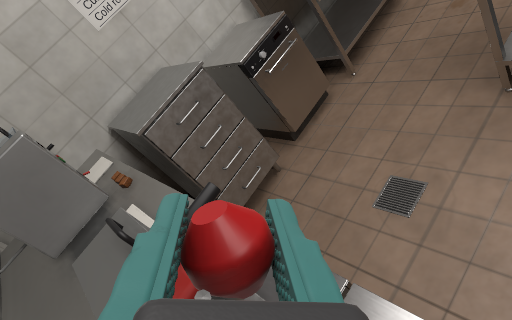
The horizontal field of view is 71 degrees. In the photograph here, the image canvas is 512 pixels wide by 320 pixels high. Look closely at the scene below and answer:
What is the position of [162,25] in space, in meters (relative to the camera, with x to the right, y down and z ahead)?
(-0.609, -0.876, 2.324)

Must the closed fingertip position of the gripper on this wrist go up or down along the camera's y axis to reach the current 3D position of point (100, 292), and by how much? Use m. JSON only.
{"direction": "down", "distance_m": 0.199}

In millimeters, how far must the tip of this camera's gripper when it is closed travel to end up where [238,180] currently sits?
1976

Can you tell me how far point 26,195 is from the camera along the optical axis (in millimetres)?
1244

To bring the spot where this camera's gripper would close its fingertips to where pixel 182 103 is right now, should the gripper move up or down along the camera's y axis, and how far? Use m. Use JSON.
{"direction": "up", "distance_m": 0.320}

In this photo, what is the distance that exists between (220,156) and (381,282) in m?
1.057

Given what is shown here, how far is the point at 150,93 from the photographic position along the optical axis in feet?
6.842

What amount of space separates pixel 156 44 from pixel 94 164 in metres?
0.932

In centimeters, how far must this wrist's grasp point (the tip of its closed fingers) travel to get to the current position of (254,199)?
220.6

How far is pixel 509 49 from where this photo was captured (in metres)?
1.615

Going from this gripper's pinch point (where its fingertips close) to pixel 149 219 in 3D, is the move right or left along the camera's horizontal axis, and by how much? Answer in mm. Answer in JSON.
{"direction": "left", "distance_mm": 306}

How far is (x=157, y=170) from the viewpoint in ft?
8.019

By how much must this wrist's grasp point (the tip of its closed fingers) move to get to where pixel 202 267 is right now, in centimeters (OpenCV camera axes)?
(-0.5, 1.2, -4.4)

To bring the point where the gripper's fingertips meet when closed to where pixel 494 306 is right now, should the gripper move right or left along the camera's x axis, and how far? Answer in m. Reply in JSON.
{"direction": "right", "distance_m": 0.816}

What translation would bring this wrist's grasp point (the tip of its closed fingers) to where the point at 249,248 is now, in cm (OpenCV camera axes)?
(1.1, 0.6, -4.3)

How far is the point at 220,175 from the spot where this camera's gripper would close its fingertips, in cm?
190.4

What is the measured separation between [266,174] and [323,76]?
2.623ft

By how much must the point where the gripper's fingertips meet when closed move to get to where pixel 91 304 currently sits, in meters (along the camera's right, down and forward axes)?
(-0.260, 0.216, 0.427)

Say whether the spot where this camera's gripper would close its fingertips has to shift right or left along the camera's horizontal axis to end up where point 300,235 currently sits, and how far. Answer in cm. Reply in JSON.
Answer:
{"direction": "right", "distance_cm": 3.0}

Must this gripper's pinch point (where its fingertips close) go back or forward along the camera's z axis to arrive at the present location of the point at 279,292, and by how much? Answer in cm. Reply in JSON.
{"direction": "back", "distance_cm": 4.7}
